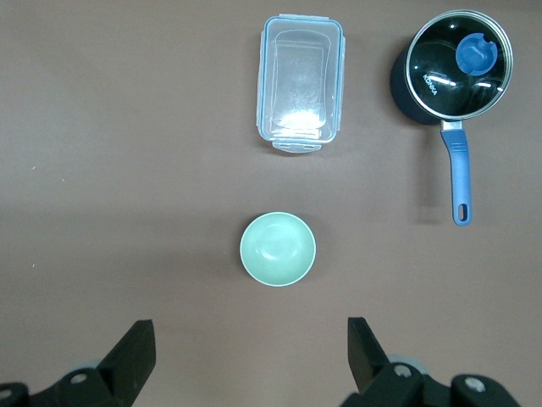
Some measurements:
* **the point at <336, 303> observed depth:** 64.7 cm
* **viewer distance to the green bowl at <279, 249>:** 63.1 cm
* **the point at <110, 301> camera distance:** 63.9 cm
* **the point at <21, 103> → the point at <409, 257> length:** 79.0 cm
* **spatial distance the point at <336, 303> to the green bowl at <279, 249>:** 15.9 cm
